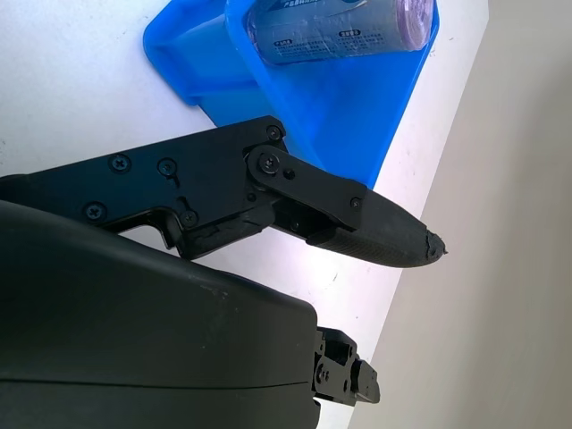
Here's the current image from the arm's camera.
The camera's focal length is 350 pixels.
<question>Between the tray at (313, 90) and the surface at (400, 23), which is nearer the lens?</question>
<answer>surface at (400, 23)</answer>
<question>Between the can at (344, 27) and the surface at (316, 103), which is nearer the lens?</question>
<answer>can at (344, 27)</answer>
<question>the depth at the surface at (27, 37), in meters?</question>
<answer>0.154</answer>
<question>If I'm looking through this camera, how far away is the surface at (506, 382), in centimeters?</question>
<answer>56.5</answer>
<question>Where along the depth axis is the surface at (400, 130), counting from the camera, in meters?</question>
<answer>0.478</answer>
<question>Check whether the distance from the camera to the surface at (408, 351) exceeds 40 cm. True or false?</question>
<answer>True.</answer>
